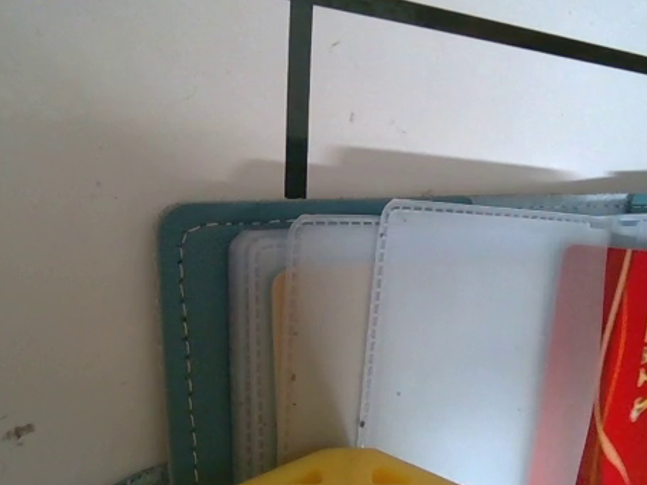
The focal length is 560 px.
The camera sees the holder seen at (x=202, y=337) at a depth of 0.087m.
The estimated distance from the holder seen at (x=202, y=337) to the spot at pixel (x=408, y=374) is 0.036m.
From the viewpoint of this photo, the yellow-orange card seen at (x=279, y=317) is 0.087m away.
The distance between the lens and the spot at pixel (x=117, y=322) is 0.085m.
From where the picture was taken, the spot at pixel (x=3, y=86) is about 0.077m away.
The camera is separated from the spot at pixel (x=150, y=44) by 0.084m.
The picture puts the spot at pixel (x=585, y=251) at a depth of 0.110m.
